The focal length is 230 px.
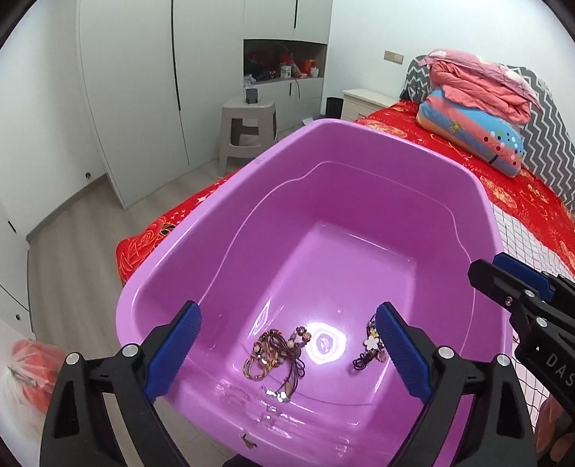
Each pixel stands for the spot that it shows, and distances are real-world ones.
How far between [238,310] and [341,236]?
8.75 inches

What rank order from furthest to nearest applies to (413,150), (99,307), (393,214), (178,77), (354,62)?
(354,62) > (178,77) > (99,307) > (393,214) > (413,150)

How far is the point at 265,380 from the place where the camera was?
23.2 cm

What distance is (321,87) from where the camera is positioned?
1.962 metres

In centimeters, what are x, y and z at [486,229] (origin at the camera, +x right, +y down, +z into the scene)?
(20.1, -0.6, 17.0)

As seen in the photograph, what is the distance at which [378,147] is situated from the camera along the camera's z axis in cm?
29.2

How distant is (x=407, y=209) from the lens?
0.318 m

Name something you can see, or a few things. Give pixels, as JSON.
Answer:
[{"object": "cord", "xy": [369, 347]}]

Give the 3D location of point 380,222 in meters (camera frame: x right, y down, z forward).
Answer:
(0.151, -0.018, 0.357)

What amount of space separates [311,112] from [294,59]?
0.612 meters

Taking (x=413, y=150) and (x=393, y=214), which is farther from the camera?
(x=393, y=214)

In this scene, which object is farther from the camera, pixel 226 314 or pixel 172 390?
pixel 226 314

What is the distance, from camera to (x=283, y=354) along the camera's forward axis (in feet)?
0.822

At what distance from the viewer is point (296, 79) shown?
167.8 cm

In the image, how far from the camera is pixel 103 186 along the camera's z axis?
1316 millimetres

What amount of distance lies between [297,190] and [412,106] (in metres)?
1.523

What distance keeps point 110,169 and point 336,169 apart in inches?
49.42

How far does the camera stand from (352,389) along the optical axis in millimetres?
225
